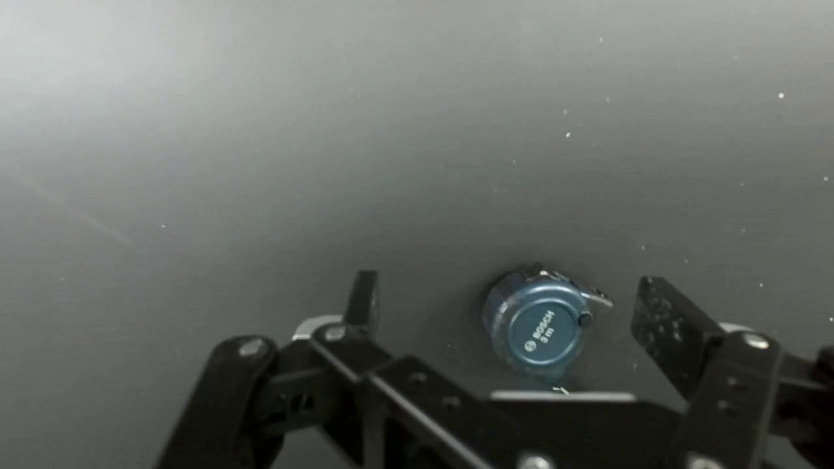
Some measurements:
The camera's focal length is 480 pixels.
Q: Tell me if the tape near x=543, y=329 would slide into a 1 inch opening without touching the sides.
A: no
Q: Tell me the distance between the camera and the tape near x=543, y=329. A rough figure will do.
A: It's 11 inches away.
